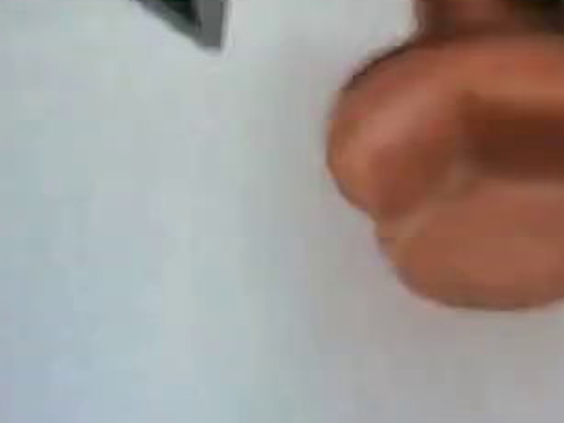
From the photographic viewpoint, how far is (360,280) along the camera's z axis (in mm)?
146

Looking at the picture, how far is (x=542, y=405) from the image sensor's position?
160 millimetres

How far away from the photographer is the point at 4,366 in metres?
0.160

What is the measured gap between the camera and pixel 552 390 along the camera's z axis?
158mm

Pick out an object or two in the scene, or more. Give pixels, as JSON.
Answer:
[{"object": "copper bolt", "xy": [482, 105]}]

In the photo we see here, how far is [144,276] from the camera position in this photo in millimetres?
146

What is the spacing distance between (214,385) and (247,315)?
0.060 ft

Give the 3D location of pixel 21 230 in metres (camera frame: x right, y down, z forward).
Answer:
(-0.045, 0.003, 0.143)

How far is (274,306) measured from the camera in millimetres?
149

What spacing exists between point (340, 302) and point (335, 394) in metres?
0.022

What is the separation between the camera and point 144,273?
14.6 centimetres

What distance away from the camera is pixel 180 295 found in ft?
0.486

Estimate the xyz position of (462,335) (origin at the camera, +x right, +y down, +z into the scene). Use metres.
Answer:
(0.032, 0.022, 0.151)

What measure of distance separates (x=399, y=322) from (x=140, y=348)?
1.87 inches
